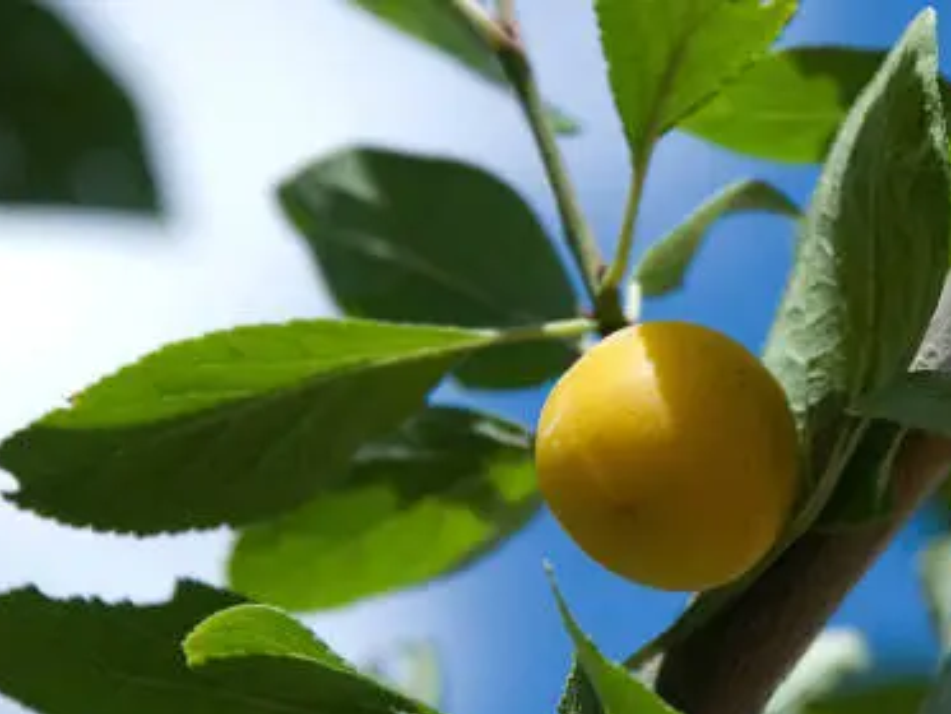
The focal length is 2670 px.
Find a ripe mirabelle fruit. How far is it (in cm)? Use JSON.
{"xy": [669, 455], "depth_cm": 23.6}
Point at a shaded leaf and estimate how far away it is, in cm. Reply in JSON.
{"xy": [228, 422], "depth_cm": 27.6}
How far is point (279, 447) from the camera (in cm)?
28.3
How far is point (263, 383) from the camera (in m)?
0.275
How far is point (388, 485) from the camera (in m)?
0.321
